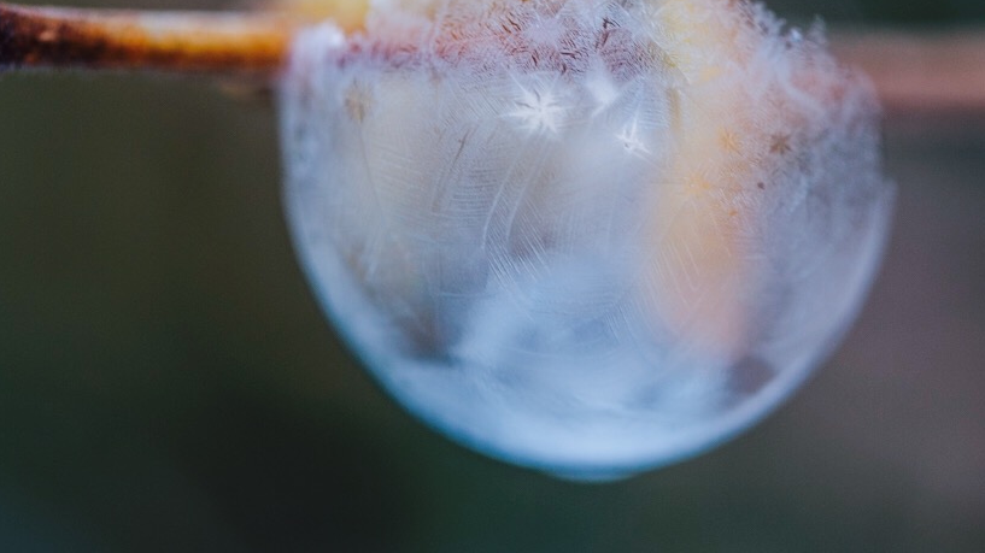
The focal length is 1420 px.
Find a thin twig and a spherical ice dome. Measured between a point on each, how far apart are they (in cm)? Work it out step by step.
Thin twig: pixel (105, 40), depth: about 6.9 cm
Spherical ice dome: pixel (584, 204), depth: about 6.9 cm
Gap in the image plane: about 2.4 cm
Depth gap = 6.9 - 6.9 = 0.0 cm
Distance = sqrt(gap in the image plane^2 + depth gap^2) = sqrt(2.4^2 + 0.0^2) = 2.4 cm
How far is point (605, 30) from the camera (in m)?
0.067
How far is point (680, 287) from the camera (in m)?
0.072
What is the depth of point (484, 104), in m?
0.068
